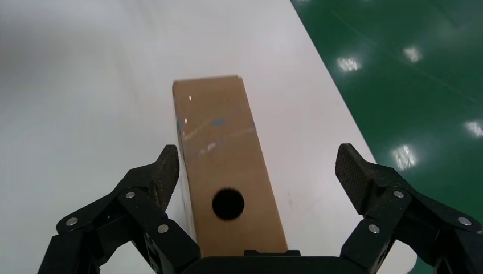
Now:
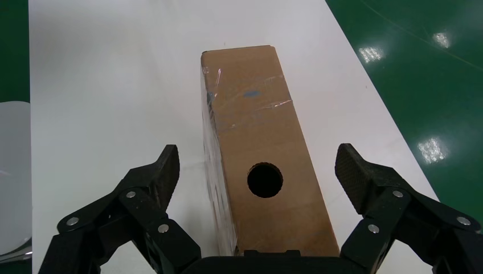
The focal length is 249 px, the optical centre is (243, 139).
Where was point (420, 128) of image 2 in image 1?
[390, 138]
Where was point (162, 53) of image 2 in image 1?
[140, 67]
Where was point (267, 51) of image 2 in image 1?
[234, 81]
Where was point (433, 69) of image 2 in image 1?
[403, 82]
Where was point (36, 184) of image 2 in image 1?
[5, 197]
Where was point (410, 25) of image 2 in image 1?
[381, 41]
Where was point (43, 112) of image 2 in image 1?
[14, 123]
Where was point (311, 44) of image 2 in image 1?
[285, 61]
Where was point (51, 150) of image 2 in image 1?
[22, 163]
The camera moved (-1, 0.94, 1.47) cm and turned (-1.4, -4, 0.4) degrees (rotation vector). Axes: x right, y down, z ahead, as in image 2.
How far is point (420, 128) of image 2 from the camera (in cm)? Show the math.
In image 1: (390, 138)
Lens distortion: small
With the camera's turn undone = (390, 138) rotated by (1.4, 4, -0.4) degrees = (415, 131)
Shift in x = 415 - 420 = -5 px, too small to triangulate
Depth by eye ≈ 103.6 cm
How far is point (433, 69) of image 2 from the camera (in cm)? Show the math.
In image 1: (403, 82)
Lens distortion: small
With the camera's turn undone = (403, 82) rotated by (1.4, 4, -0.4) degrees = (429, 71)
Shift in x = 429 - 433 = -4 px, too small to triangulate
Depth by eye ≈ 114.7 cm
